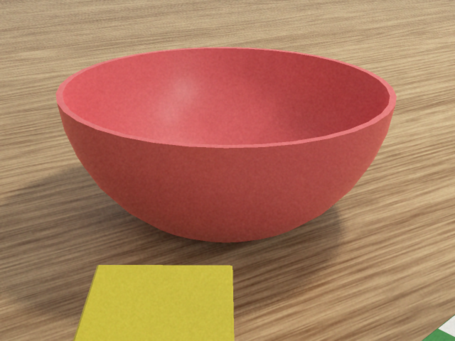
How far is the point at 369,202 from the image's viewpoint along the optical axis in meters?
0.361

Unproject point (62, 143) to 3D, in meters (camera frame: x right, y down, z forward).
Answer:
(-0.106, -0.017, 0.434)

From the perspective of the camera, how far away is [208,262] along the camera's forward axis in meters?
0.304

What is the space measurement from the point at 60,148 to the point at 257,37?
0.349 metres

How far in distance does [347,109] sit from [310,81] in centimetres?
3.3

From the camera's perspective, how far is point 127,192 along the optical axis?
0.283 m

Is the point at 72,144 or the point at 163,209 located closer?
the point at 163,209

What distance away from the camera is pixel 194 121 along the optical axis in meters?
0.396

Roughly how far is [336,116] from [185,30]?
16.22 inches

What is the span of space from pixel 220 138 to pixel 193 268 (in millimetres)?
184

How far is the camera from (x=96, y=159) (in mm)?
281

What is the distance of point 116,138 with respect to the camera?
0.264 metres

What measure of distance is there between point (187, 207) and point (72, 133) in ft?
0.201

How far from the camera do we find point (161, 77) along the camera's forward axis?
1.278 feet

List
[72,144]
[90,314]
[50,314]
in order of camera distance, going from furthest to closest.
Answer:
1. [72,144]
2. [50,314]
3. [90,314]

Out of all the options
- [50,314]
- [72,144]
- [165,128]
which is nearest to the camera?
[50,314]

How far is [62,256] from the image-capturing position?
12.09 inches

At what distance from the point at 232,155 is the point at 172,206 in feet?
0.126

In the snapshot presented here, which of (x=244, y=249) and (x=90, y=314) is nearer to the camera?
(x=90, y=314)

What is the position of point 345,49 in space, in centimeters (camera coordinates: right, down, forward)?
(11.7, -12.1, 67.4)

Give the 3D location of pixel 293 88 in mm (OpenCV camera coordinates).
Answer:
(38, -47, 389)

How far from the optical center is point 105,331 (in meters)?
0.188

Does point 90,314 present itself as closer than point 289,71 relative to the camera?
Yes
